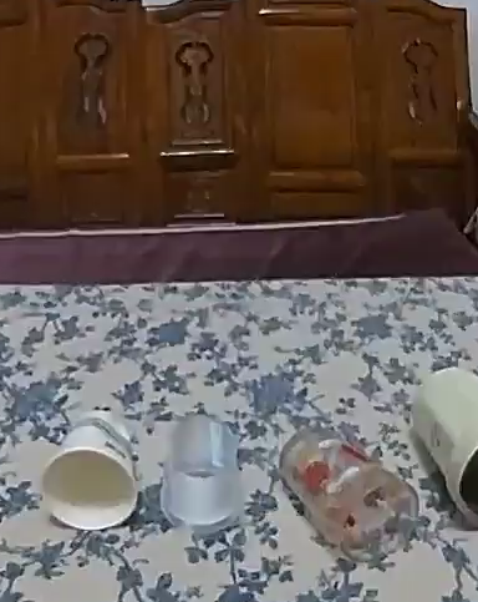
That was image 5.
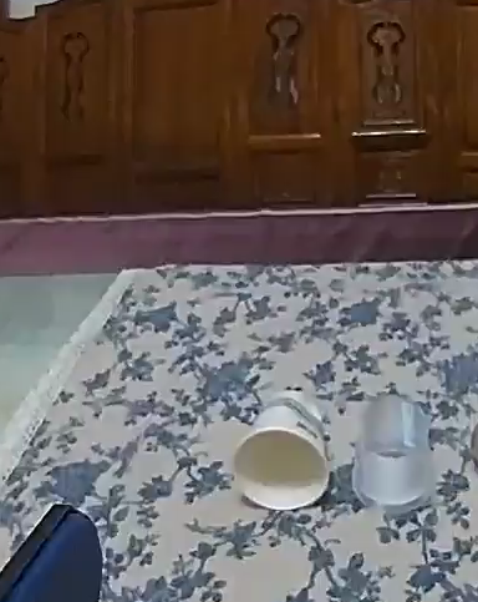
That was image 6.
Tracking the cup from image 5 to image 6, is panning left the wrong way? Yes.
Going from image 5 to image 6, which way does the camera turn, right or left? Left.
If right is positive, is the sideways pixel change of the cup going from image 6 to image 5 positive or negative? Negative.
